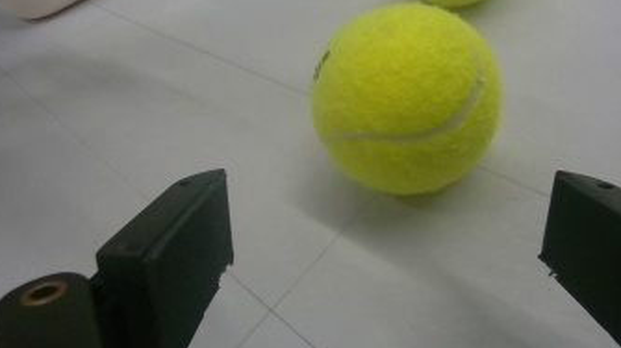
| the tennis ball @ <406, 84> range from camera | 0.12 meters |
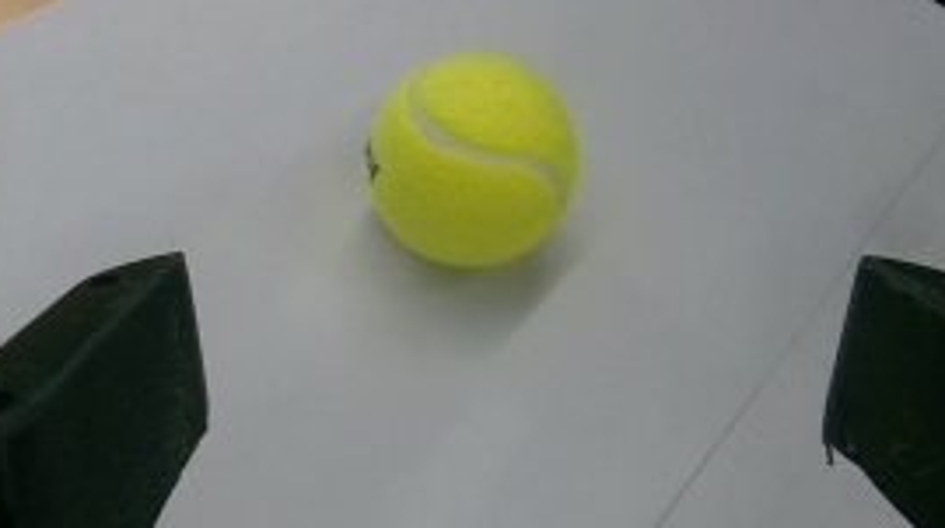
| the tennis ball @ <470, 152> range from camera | 0.21 meters |
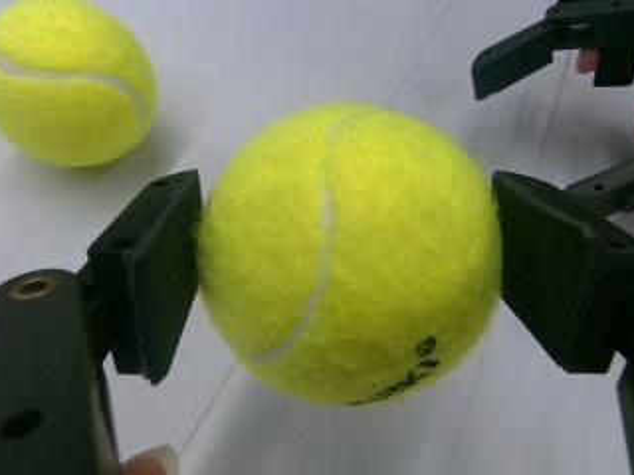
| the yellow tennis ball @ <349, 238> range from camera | 0.08 meters |
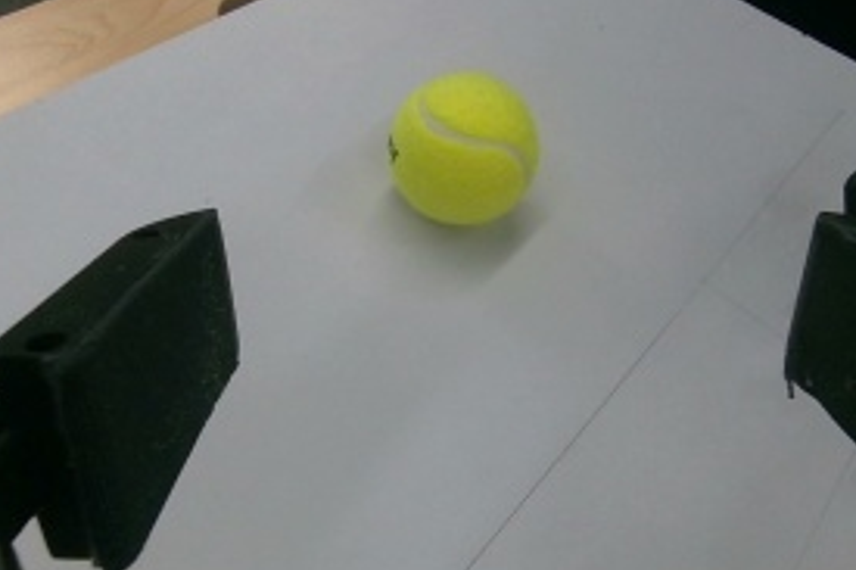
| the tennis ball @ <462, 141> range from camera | 0.27 meters |
